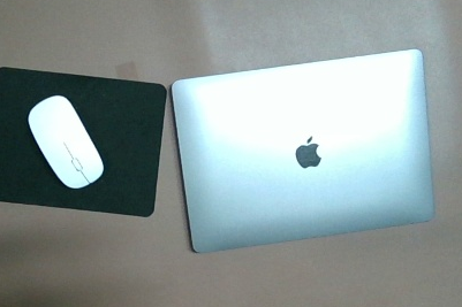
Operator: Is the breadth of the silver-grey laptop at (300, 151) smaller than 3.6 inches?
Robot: No.
